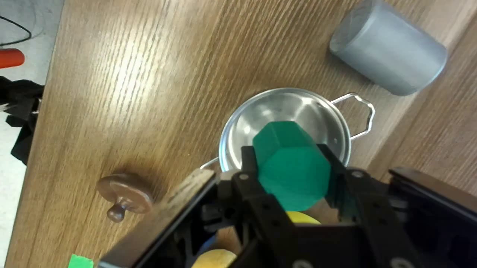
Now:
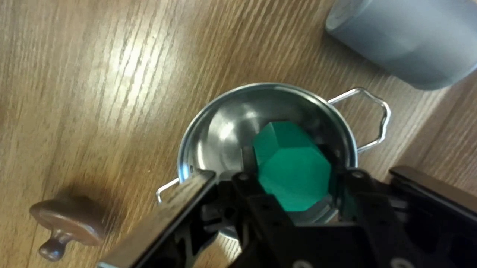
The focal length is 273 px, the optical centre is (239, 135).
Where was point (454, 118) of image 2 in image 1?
[421, 117]
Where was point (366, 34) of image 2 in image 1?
[359, 56]
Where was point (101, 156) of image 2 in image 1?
[152, 142]
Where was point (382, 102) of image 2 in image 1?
[369, 104]
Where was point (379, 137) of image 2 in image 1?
[366, 130]
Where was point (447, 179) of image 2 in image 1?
[417, 164]
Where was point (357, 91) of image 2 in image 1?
[350, 95]
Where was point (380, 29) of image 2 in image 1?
[368, 53]
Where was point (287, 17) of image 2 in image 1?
[301, 39]
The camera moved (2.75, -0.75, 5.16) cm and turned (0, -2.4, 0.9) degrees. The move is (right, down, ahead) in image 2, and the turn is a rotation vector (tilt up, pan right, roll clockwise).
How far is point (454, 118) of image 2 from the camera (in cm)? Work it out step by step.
Match in image 1: (421, 117)
Lens distortion: small
Corrected for the turn = (421, 117) rotated by (0, 2.4, -0.9) degrees = (438, 113)
Shift in x = 438 - 454 = -16 px
Pixels from centre = 438 - 239 = 199 px
Depth = (focal length · move right - pixels from centre · move ahead) / shift = (273 · 2.75 - 199 · 5.16) / (-16) = (750.75 - 1026.84) / (-16) = -276.09 / (-16) = 17.3 cm
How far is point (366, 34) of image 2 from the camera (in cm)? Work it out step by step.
Match in image 1: (359, 56)
Lens distortion: small
Corrected for the turn = (359, 56) rotated by (0, 2.4, -0.9) degrees = (372, 52)
Shift in y = 52 - 34 = 18 px
Pixels from centre = 52 - 135 = -83 px
Depth = (focal length · move down - pixels from centre · move ahead) / shift = (273 · (-0.75) - (-83) · 5.16) / 18 = (-204.75 - (-428.28)) / 18 = 223.53 / 18 = 12.4 cm
